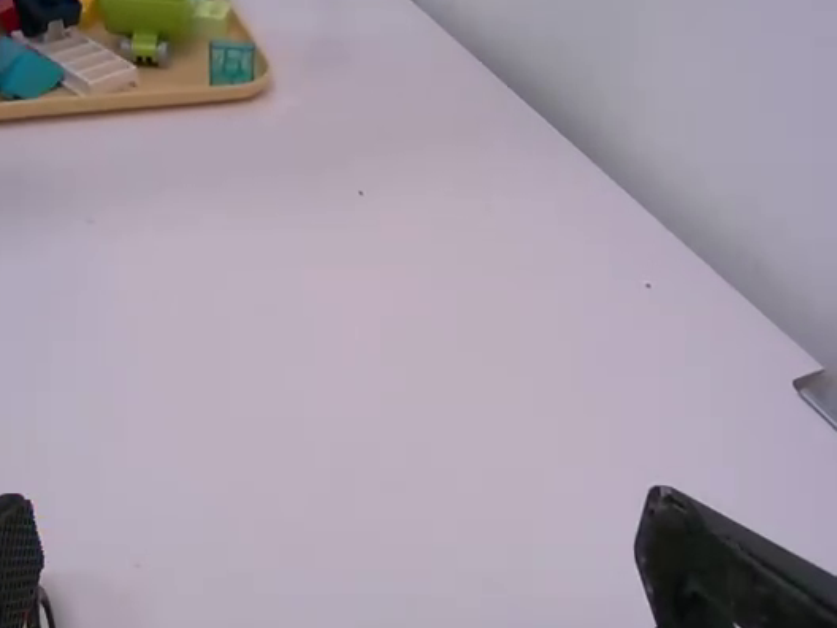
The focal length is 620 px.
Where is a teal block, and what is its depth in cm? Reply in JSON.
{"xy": [232, 59], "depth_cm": 44.7}
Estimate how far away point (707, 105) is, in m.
0.385
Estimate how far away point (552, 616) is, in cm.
21.9
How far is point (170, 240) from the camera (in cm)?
33.7
